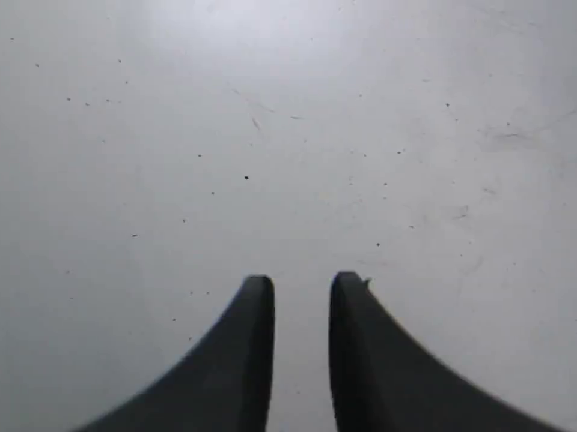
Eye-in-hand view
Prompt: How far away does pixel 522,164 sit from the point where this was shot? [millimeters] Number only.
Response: 259

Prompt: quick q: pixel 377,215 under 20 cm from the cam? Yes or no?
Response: no

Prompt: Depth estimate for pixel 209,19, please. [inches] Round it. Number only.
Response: 10

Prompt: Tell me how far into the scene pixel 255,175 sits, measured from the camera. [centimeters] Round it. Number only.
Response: 25

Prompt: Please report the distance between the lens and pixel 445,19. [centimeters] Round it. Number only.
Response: 26

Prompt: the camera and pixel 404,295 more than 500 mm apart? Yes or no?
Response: no

